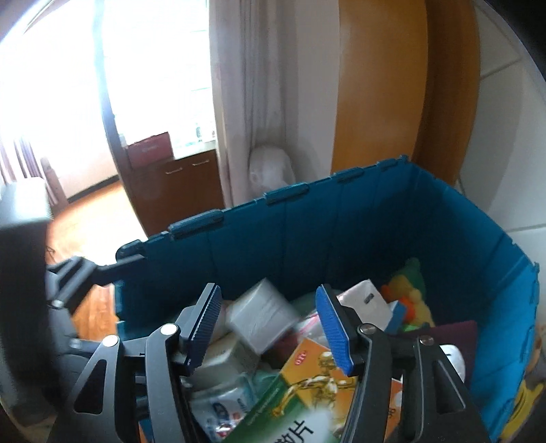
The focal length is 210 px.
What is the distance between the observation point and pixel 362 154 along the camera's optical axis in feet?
1.90

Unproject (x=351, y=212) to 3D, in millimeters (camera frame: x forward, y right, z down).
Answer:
(332, 139, -33)

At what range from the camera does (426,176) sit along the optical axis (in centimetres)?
35.2

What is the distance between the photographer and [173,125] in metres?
1.08

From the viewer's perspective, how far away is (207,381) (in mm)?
142

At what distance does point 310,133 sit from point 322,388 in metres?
1.14

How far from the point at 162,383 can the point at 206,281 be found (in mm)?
216

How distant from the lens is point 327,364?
97mm

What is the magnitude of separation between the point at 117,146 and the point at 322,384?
1.30 meters

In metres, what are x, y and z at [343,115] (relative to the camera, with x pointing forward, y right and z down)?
(0.578, 0.242, -0.378)

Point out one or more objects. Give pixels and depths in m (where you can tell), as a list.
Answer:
- small white box (259, 314)
- plush toy (410, 293): 0.301 m

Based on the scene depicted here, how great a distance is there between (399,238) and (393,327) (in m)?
0.39

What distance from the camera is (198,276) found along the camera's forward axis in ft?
0.82

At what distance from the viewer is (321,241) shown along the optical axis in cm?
33.3

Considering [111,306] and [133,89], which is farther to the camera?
[111,306]

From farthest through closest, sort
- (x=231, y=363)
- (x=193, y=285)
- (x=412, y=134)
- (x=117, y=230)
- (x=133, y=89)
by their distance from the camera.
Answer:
(x=117, y=230) > (x=133, y=89) > (x=412, y=134) > (x=193, y=285) > (x=231, y=363)

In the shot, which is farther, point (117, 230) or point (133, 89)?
point (117, 230)

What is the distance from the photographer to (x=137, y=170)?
1.03 m
